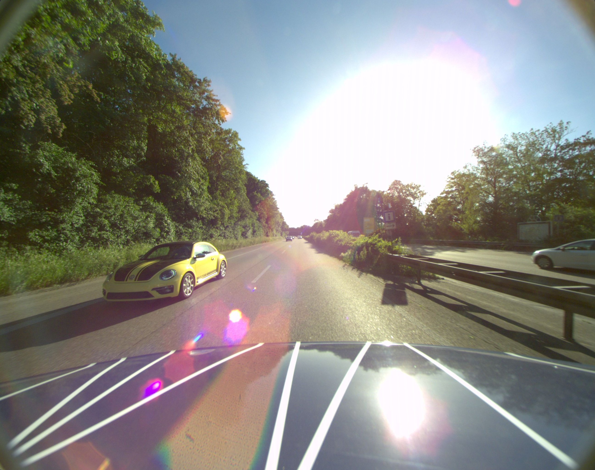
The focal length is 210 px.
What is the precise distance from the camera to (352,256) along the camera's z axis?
12.6m

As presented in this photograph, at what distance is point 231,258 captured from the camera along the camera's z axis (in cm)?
1616

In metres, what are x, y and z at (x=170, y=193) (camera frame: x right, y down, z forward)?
(-12.78, -4.35, 20.83)

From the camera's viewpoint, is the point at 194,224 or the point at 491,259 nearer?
the point at 491,259

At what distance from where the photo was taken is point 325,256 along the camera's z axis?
52.4 feet

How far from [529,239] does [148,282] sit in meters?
26.6

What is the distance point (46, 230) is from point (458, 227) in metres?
39.9

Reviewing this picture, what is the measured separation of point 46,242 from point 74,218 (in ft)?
4.73

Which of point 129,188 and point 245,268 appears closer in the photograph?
point 245,268

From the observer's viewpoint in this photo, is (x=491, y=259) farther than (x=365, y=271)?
Yes

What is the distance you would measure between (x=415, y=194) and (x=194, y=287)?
5640 centimetres

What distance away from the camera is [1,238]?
8.32 meters

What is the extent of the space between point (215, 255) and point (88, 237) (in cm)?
909

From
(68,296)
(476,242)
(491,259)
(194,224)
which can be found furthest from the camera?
(476,242)

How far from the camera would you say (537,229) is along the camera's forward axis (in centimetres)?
1723

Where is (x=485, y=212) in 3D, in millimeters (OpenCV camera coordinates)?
(21318, -2880, 23890)

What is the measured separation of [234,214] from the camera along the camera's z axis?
31234 millimetres

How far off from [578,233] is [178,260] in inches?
1046

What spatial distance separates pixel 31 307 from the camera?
547 cm

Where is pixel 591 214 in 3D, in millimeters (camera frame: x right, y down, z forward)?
(25444, -1981, 18143)

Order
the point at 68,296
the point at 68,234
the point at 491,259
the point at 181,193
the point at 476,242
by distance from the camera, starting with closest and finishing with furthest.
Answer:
the point at 68,296 < the point at 68,234 < the point at 491,259 < the point at 181,193 < the point at 476,242

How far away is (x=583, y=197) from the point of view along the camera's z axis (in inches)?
1007

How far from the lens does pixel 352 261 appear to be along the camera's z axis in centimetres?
1092
